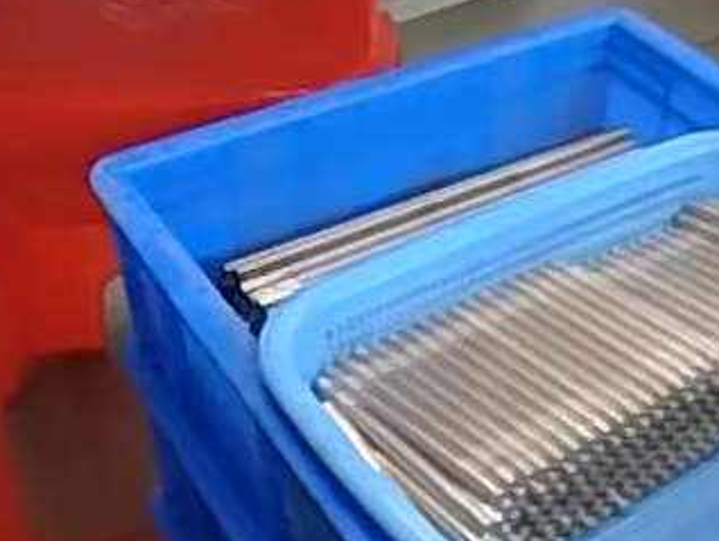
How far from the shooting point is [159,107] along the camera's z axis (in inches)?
28.98

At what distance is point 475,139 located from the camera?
69.7 cm

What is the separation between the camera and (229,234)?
640mm

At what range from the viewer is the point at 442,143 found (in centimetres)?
67.9

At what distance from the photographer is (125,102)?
0.727 meters

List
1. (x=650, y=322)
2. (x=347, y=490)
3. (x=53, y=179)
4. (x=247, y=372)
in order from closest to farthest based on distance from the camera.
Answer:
(x=347, y=490), (x=247, y=372), (x=650, y=322), (x=53, y=179)

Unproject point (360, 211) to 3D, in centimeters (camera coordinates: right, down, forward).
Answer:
(0.1, -3.0, 67.2)

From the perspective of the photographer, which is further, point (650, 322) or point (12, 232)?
point (12, 232)

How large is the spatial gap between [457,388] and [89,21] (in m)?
0.390

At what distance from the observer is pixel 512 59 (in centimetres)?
68.4

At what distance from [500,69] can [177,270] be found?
0.230m

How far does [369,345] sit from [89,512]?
77.1 cm

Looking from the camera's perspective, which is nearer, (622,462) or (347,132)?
(622,462)

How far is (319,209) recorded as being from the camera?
65.9 cm

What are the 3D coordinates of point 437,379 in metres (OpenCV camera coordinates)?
(0.030, 0.042, 0.521)

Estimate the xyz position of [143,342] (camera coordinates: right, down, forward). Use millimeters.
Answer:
(-99, 33, 635)

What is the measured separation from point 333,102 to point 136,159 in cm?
10.1

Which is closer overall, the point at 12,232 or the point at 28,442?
the point at 12,232

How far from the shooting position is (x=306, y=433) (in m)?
0.462

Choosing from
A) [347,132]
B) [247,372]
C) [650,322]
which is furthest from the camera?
[347,132]

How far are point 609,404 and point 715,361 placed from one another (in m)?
0.056

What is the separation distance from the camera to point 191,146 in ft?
2.000

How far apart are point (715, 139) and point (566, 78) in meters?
0.121
